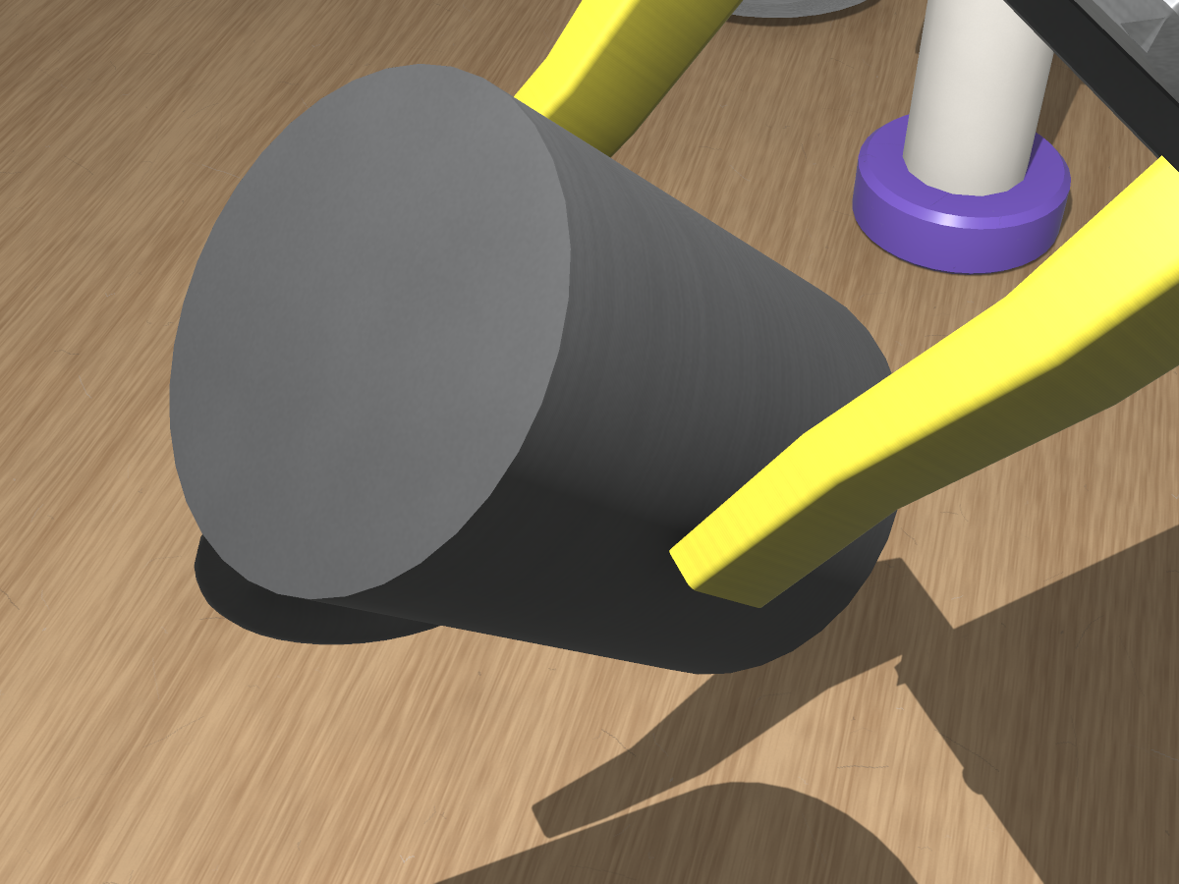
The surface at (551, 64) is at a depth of 25 centimetres.
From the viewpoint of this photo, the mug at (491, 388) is 19 centimetres away.
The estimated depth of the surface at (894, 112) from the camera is 88 centimetres.
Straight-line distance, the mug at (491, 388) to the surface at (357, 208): 4 centimetres.
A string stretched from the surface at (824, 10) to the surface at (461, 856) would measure 61 centimetres.
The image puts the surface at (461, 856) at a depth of 53 centimetres.
